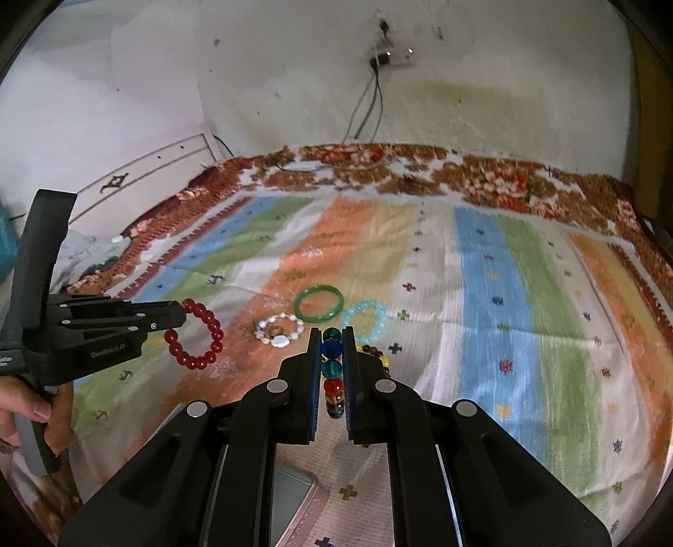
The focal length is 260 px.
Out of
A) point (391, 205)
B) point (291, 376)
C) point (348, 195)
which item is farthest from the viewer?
point (348, 195)

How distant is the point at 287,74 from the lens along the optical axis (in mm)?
850

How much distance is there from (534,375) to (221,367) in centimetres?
39.3

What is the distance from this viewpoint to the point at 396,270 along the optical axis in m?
0.416

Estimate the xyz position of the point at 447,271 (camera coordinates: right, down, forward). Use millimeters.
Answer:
(183, -7, 398)

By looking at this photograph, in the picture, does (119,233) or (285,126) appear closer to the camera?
(119,233)

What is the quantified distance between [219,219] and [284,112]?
639 millimetres

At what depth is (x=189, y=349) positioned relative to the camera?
0.313 metres

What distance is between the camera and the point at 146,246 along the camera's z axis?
1.997 feet

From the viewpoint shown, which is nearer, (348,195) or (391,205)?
(391,205)

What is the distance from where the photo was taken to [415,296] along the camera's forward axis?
1.185 feet

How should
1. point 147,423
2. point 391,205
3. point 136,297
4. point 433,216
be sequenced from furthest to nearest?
point 391,205 → point 433,216 → point 136,297 → point 147,423

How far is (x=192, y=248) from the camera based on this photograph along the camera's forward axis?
1.862 ft

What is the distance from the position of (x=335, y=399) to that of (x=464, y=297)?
0.300 m

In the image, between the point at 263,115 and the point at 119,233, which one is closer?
the point at 119,233

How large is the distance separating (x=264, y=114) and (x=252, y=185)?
1.427 feet

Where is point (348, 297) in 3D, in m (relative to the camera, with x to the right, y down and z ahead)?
(0.019, 0.032, 0.379)

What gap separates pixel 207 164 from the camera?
1.117 meters

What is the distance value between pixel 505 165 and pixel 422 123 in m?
0.354

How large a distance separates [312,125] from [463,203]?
2.402 ft

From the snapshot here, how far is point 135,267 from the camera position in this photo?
53.3 centimetres

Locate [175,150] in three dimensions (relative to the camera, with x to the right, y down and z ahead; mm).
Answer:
(-760, -592, 947)

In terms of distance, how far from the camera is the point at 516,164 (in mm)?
717
